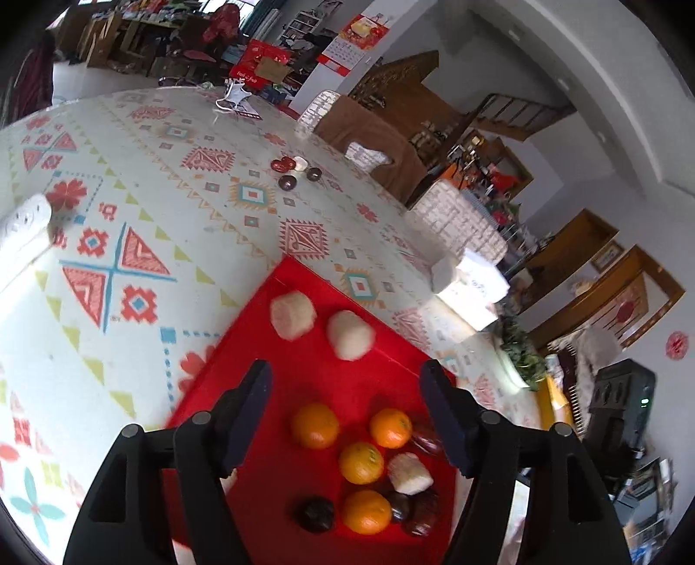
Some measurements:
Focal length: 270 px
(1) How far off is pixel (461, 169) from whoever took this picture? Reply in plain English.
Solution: In this image, the depth of pixel (461, 169) is roughly 2.32 metres.
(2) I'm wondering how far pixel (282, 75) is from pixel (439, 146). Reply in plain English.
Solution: Measured point to point, pixel (439, 146) and pixel (282, 75) are 1.94 metres apart.
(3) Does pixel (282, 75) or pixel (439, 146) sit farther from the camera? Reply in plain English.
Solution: Of pixel (282, 75) and pixel (439, 146), the camera is farther from pixel (439, 146).
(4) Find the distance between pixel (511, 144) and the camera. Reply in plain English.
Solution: In this image, the depth of pixel (511, 144) is roughly 3.44 metres.
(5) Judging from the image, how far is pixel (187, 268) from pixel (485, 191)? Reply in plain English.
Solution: The segment joining pixel (187, 268) and pixel (485, 191) has a length of 3.23 metres.
